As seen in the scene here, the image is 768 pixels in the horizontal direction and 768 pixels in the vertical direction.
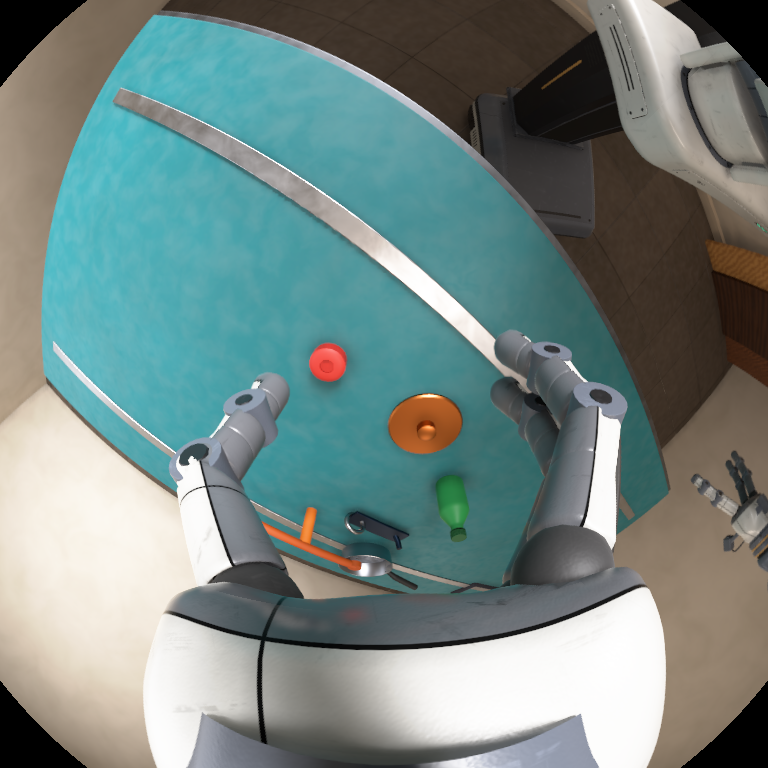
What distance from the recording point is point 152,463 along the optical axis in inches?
25.89

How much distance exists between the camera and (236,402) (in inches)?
4.07

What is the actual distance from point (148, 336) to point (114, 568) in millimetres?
2361

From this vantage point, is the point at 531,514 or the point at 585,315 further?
the point at 585,315

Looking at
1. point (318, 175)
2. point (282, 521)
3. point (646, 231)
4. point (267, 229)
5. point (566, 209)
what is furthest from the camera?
point (646, 231)

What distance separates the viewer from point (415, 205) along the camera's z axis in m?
0.360

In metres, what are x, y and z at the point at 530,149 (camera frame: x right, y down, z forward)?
(0.503, -0.805, 0.685)

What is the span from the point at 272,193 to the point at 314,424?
1.372 ft

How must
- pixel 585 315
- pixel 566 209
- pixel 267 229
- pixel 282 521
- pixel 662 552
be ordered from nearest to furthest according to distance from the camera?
1. pixel 267 229
2. pixel 585 315
3. pixel 282 521
4. pixel 566 209
5. pixel 662 552

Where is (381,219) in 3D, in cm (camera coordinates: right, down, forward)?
(-0.4, -23.4, 37.2)

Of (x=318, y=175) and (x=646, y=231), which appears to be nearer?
(x=318, y=175)

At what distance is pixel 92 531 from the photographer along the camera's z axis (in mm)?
1278

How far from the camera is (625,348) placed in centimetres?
131.5

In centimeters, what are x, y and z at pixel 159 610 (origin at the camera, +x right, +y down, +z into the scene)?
(-174.1, 175.6, 128.8)

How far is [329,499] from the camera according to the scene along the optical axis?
2.219 ft

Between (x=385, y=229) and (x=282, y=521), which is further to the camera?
(x=282, y=521)

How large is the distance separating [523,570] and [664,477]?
126.2 centimetres

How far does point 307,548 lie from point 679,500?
2.784 m

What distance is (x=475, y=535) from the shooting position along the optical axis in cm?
76.8

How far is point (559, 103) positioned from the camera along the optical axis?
40.2 centimetres

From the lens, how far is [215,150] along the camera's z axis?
296 millimetres

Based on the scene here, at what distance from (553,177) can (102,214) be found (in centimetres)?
129.6

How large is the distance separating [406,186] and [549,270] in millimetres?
259
